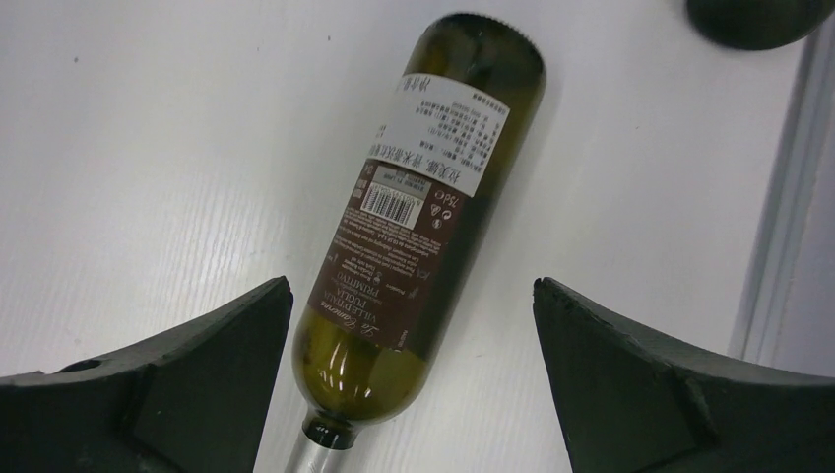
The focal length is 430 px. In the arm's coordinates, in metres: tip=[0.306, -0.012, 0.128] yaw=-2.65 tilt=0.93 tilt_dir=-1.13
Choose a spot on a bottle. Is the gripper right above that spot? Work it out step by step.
Bottle: at (468, 91)
Going straight down, the gripper lands at: (406, 279)
Offset right in the picture ≈ 0.029 m
Offset up in the picture ≈ 0.086 m
Picture right, in the arm's axes = (cos(yaw), sin(yaw)) = (cos(-2.65), sin(-2.65)) = (-0.882, -0.472)
Picture up, in the arm's axes = (-sin(yaw), cos(yaw)) = (0.472, -0.882)
Move = offset right * picture right + offset up * picture up = 0.029 * (-0.882, -0.472) + 0.086 * (0.472, -0.882) = (0.015, -0.090) m
Target = tip + move = (0.306, -0.012) + (0.015, -0.090) = (0.321, -0.102) m
Distance to move = sqrt(0.015^2 + (-0.090)^2) = 0.091 m
Lined up (within 0.02 m)? 0.091 >= 0.02, so no
